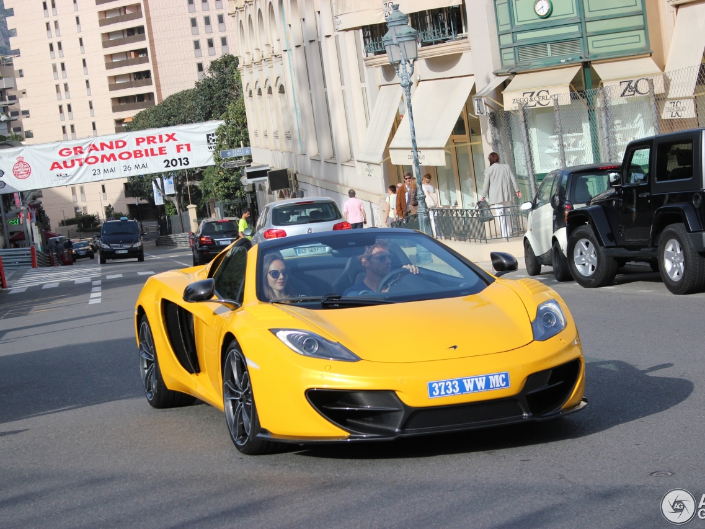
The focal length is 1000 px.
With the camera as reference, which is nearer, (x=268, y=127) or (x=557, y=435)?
(x=557, y=435)

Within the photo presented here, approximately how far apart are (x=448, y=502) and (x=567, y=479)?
623mm

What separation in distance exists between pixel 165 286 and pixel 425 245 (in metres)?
2.16

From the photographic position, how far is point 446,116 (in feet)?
90.8

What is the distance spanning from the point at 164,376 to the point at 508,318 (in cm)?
299

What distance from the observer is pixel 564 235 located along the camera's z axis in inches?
601

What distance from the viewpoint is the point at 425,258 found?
6604mm

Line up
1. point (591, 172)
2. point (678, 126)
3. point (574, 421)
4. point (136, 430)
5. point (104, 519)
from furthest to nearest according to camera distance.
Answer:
point (678, 126) → point (591, 172) → point (136, 430) → point (574, 421) → point (104, 519)

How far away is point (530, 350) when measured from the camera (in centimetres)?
531

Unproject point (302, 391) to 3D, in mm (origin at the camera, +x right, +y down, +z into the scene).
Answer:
(-262, 664, 5200)

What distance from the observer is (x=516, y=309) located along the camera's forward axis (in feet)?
18.8

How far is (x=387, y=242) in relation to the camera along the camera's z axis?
6722 mm

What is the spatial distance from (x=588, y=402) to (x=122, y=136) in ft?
171

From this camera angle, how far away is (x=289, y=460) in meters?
5.60

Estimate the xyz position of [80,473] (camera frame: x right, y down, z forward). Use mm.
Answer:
(-1599, 1228, 5856)

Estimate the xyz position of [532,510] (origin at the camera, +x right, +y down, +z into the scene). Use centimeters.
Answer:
(77, 106, 427)

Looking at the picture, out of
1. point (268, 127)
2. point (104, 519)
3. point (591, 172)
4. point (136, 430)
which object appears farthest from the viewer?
point (268, 127)

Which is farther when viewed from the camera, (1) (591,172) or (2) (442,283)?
(1) (591,172)

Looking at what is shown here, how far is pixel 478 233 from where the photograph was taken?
2049cm

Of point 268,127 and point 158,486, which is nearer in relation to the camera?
point 158,486

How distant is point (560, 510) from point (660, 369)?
11.4 ft

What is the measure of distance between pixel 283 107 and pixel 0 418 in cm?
4977

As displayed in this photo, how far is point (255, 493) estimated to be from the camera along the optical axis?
4.96 metres
